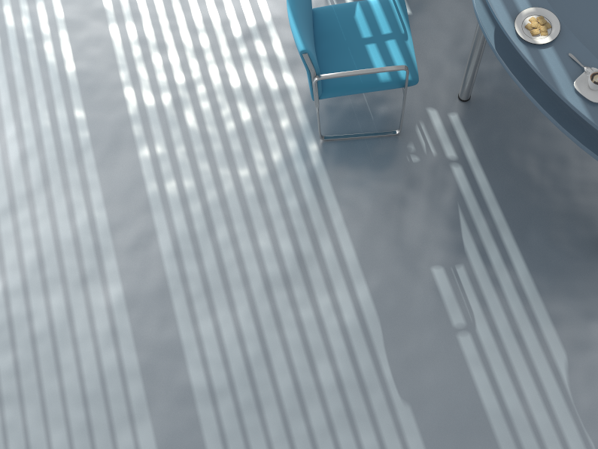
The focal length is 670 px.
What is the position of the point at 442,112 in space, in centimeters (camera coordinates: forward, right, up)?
(330, 71, 55)

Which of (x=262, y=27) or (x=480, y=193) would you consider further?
(x=262, y=27)

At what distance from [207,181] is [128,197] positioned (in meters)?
0.39

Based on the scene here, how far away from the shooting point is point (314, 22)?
310 cm

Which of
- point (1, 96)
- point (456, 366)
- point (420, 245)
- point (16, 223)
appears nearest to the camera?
point (456, 366)

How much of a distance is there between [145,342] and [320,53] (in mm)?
1513

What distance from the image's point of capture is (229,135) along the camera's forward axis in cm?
335

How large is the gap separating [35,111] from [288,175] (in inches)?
53.6

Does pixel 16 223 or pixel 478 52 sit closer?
pixel 478 52

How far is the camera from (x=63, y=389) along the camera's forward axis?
2928 mm

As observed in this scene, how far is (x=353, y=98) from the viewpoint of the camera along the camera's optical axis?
3373 millimetres

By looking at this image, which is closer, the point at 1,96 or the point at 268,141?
the point at 268,141

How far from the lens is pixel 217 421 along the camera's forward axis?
9.26ft

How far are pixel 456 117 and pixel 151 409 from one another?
1.98 metres

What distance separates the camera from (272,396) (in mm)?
2843

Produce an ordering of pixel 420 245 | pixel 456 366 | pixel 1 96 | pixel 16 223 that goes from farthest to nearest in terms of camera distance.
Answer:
pixel 1 96 → pixel 16 223 → pixel 420 245 → pixel 456 366

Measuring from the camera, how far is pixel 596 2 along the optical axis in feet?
8.43

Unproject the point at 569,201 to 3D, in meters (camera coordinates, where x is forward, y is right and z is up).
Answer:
(3.07, 1.26, 0.11)

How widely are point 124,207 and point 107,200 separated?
0.10 m

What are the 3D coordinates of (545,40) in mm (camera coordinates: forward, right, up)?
(2342, 871, 649)

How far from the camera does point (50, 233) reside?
322 centimetres

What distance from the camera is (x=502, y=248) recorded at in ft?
9.88

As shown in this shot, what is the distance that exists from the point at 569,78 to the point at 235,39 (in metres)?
1.86
